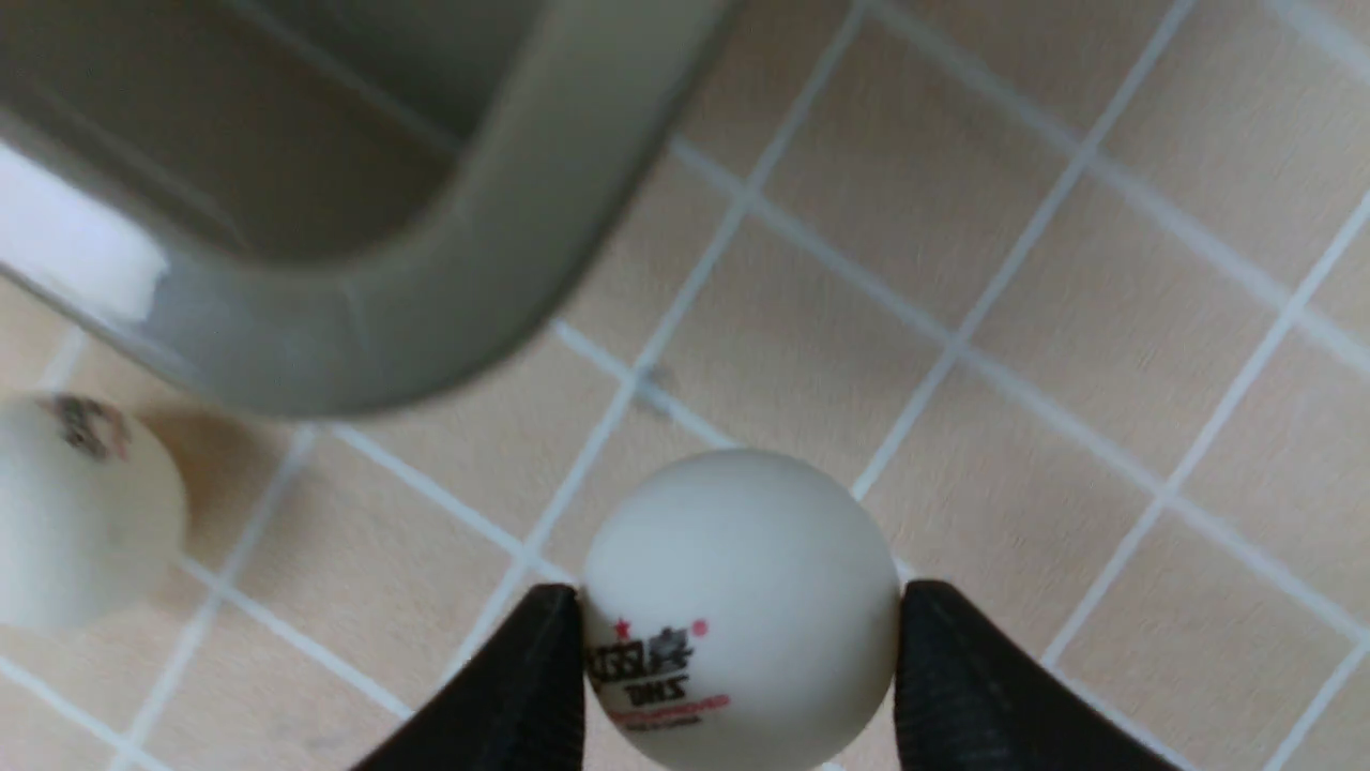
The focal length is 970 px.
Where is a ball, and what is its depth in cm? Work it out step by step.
Location: (740, 592)
Edge pixels: (584, 610), (897, 610)
Apparent size = 897 - 584 = 313 px
Physical size ≈ 3.5 cm
Distance from the camera = focal length · physical size / apparent size = 970 · 3.5 / 313 = 10.8 cm
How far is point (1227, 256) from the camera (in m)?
0.181
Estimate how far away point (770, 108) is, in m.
0.182
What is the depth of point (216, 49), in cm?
16.9
